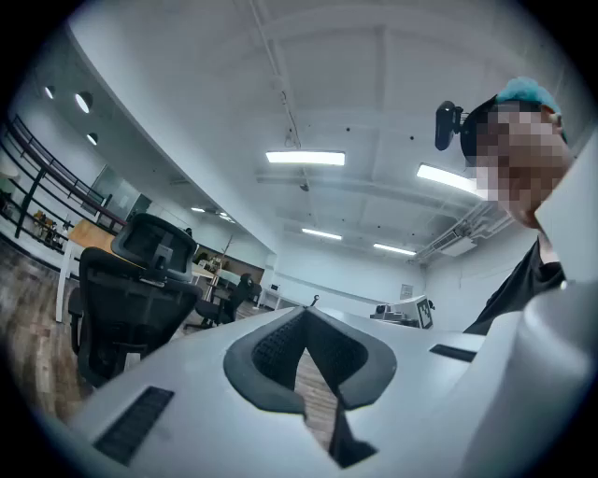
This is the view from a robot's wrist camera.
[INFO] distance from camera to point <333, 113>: 6 feet
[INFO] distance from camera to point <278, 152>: 6 feet
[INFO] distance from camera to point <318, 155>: 6 feet
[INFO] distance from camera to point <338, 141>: 7 feet
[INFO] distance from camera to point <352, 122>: 6 feet
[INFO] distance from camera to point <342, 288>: 16 feet
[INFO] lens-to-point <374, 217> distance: 12 feet
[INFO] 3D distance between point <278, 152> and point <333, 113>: 4 feet
